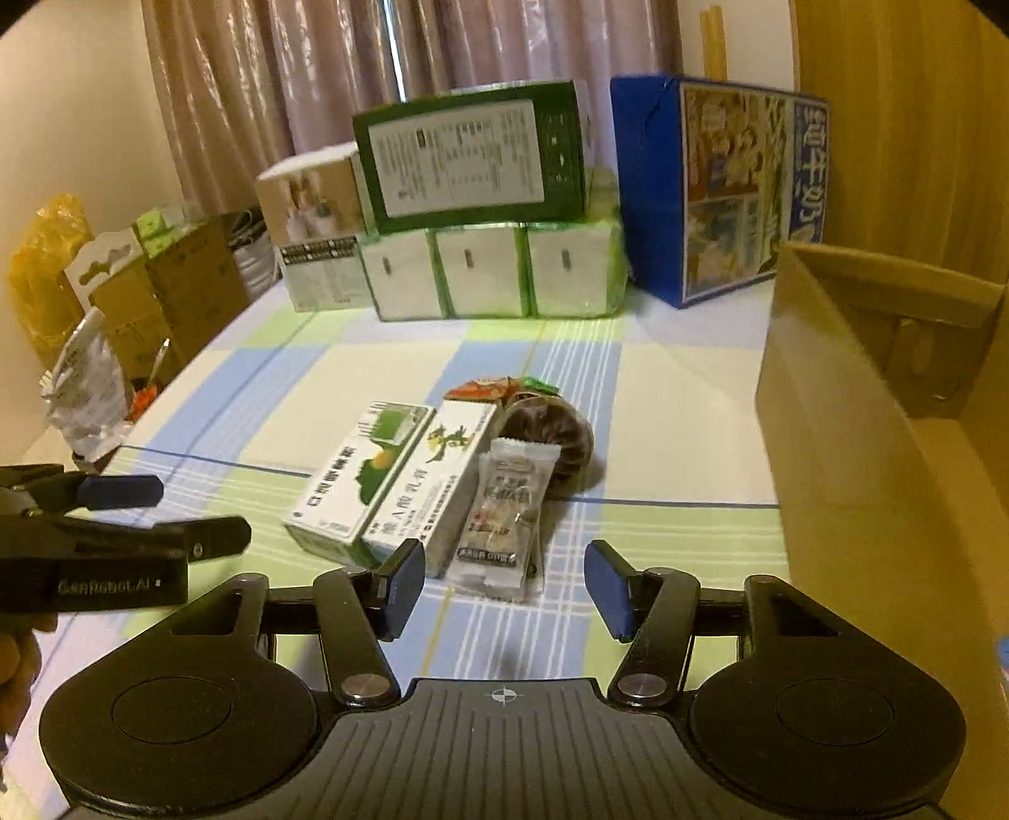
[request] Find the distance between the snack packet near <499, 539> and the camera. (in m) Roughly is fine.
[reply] 0.24 metres
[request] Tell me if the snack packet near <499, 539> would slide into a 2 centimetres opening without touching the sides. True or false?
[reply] False
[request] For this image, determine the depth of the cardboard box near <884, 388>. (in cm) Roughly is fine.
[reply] 12 centimetres
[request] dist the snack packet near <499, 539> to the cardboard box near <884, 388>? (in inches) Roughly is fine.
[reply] 7 inches
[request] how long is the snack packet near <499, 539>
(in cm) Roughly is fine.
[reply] 9 centimetres
